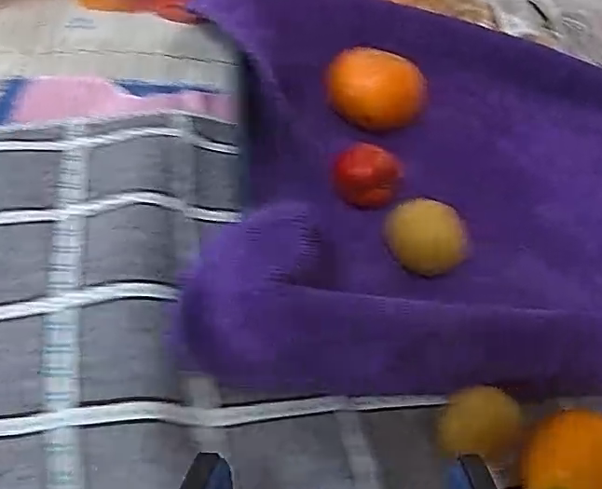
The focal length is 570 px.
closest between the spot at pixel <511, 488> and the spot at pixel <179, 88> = spot at pixel <511, 488>
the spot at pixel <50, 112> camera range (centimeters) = 22.1
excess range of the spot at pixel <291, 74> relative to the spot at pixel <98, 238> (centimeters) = 7.8
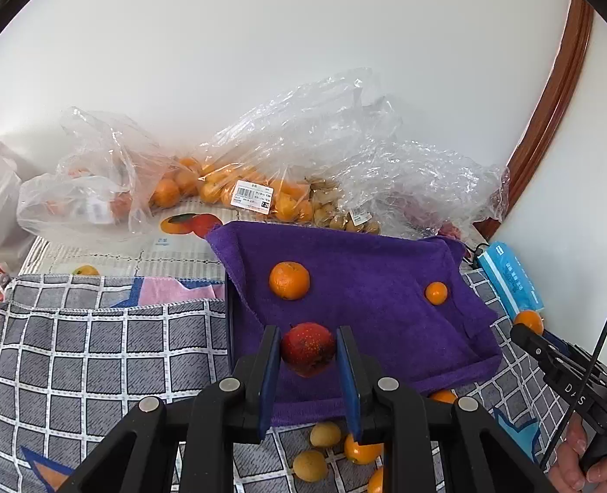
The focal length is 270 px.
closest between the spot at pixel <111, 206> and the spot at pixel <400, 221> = spot at pixel <111, 206>
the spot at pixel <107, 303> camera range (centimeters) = 21.2
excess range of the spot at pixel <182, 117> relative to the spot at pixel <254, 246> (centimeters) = 4.7
